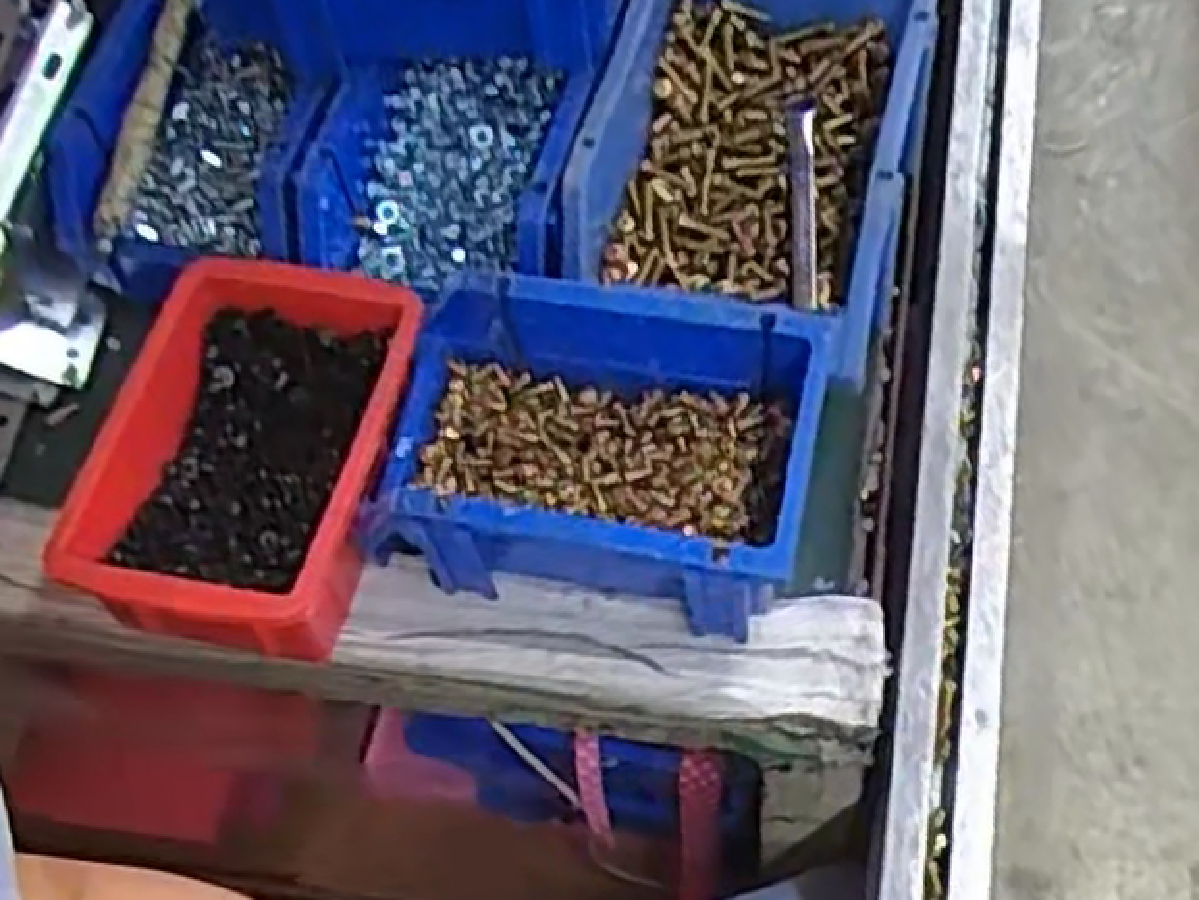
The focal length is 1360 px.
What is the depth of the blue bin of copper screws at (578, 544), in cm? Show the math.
Edges: (398, 419), (809, 486)
Physical span: about 15.2 cm
Span in the image = sqrt((809 - 398)^2 + (486 - 419)^2) = 416 px
Depth = focal length * physical span / span in the image = 1360 * 15.2 / 416 = 49.7 cm
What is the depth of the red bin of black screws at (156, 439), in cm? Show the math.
Edges: (284, 263), (191, 638)
Physical span: about 14.6 cm
Span in the image = sqrt((284 - 191)^2 + (638 - 263)^2) = 386 px
Depth = focal length * physical span / span in the image = 1360 * 14.6 / 386 = 51.4 cm
